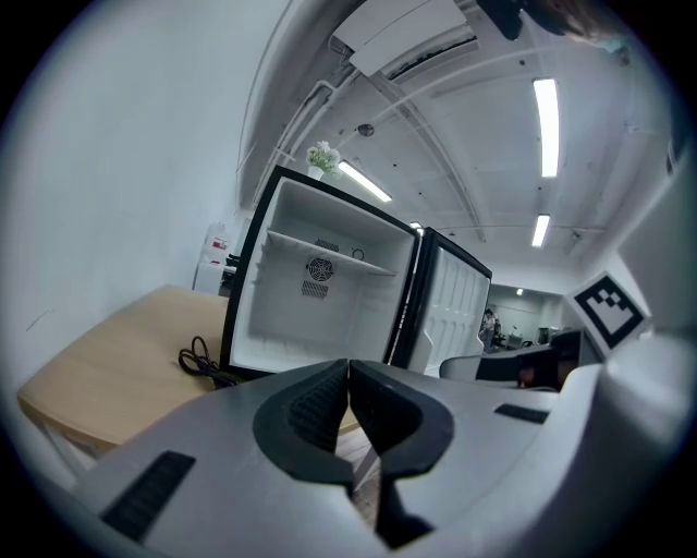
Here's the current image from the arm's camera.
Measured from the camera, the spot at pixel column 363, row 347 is 20 inches away.
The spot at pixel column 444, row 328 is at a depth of 18 inches.
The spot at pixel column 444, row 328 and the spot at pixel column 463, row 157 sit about 131 inches from each other.
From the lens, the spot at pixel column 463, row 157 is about 85 inches away.
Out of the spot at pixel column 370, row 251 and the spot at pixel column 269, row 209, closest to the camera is the spot at pixel column 269, row 209.
